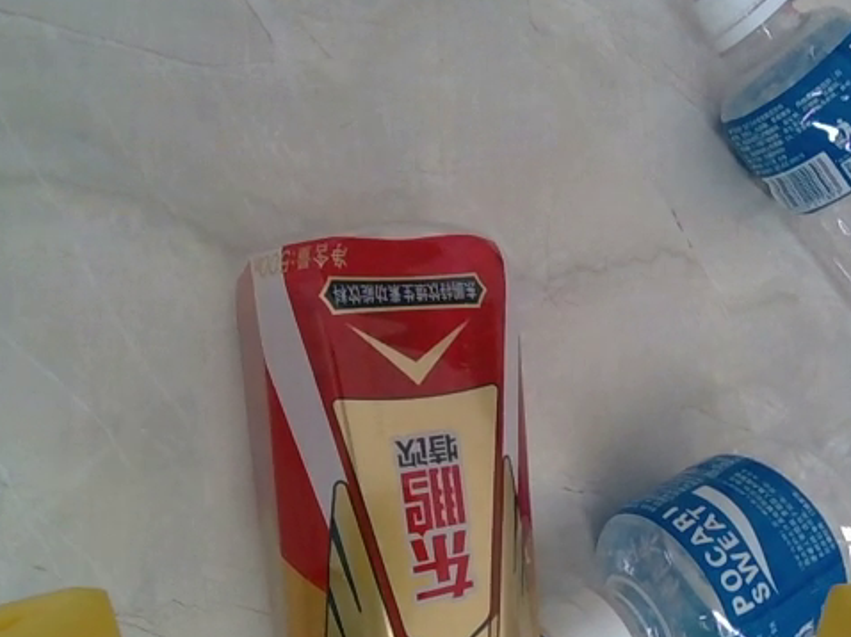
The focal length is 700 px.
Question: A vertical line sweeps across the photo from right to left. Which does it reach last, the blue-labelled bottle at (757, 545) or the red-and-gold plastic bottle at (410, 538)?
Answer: The red-and-gold plastic bottle.

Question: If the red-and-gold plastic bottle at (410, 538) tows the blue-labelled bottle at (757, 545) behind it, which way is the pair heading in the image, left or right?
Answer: Left.

